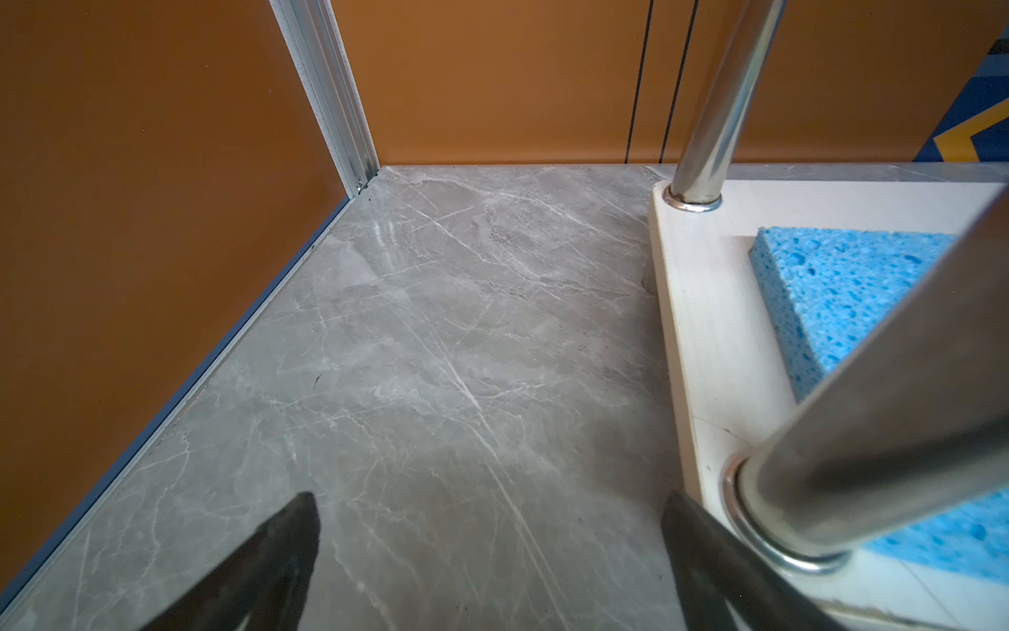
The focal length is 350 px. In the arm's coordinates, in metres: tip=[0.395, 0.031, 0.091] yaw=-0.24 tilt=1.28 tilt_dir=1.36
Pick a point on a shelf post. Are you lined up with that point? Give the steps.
Shelf post: at (874, 426)
Spot straight below the gripper: (505, 585)
Gap right in the picture ≈ 0.071 m
Gap up in the picture ≈ -0.002 m
Picture right, in the arm's axes = (cos(yaw), sin(yaw)) = (cos(-0.24), sin(-0.24)) = (0.971, -0.238)
Picture up, in the arm's axes = (-sin(yaw), cos(yaw)) = (0.238, 0.971)
Move = gap right × picture right + gap up × picture up = 0.071 × (0.971, -0.238) + (-0.002) × (0.238, 0.971) = (0.068, -0.019) m
New position = tip + move = (0.395, 0.031) + (0.068, -0.019) = (0.463, 0.012) m
Distance to move = √(0.068² + (-0.019)²) = 0.071 m
Lined up (within 0.02 m)? 0.071 ≥ 0.02, so no
